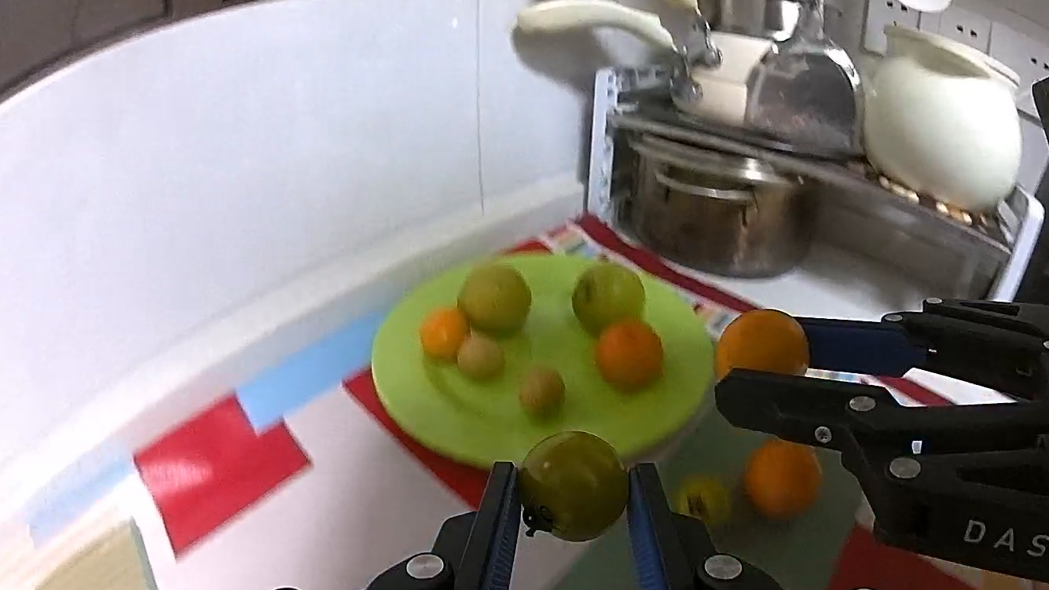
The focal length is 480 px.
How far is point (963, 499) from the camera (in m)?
0.065
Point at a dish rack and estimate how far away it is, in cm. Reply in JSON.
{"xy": [919, 201], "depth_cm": 28.7}
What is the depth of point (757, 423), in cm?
13.4
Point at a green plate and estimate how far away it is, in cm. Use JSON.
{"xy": [414, 386], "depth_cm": 27.7}
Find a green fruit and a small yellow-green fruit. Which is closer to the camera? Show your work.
Green fruit: pixel (571, 485), depth ~ 11.0 cm
Small yellow-green fruit: pixel (705, 500), depth ~ 21.1 cm
Comparison: 11.0 < 21.1
Answer: green fruit
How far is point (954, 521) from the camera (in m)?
0.066
